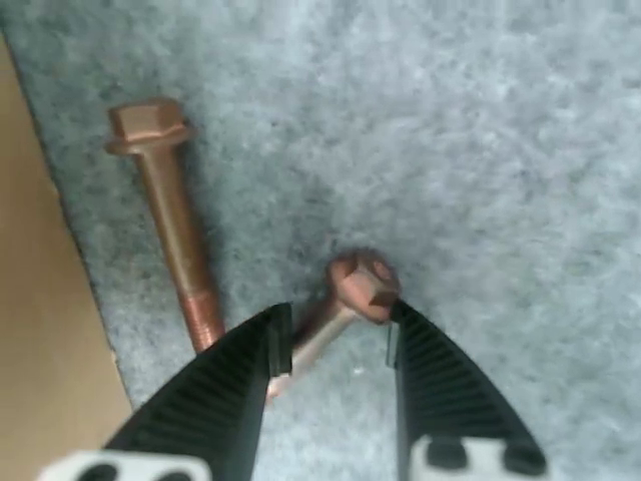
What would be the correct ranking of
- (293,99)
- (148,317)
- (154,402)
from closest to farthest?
1. (154,402)
2. (293,99)
3. (148,317)

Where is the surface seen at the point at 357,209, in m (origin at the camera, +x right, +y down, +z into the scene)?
(0.010, -0.008, 0.115)

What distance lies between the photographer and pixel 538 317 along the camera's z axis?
12.2cm

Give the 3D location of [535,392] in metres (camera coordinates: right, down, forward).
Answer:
(0.062, 0.043, 0.130)

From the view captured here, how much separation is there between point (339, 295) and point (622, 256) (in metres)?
0.07

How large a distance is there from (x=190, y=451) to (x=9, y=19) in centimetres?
10.5

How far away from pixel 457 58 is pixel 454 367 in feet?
0.22

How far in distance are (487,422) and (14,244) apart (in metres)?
0.11

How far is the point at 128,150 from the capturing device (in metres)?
0.10

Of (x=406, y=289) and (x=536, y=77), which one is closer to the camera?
(x=536, y=77)

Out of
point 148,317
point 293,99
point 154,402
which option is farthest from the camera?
point 148,317

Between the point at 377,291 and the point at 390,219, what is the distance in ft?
0.07

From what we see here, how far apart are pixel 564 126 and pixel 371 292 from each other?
5.8 cm

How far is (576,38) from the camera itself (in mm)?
98

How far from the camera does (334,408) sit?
0.14 m

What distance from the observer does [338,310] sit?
0.11m

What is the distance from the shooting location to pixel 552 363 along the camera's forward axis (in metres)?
0.13

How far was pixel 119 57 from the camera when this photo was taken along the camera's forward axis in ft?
0.35

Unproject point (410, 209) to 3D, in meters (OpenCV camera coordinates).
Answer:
(0.023, -0.008, 0.114)

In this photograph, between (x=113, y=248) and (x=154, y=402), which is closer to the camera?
(x=154, y=402)

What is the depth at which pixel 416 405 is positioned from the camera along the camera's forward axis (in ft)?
0.28

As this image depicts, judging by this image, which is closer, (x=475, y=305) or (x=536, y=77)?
(x=536, y=77)

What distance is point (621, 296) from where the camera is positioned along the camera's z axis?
118mm
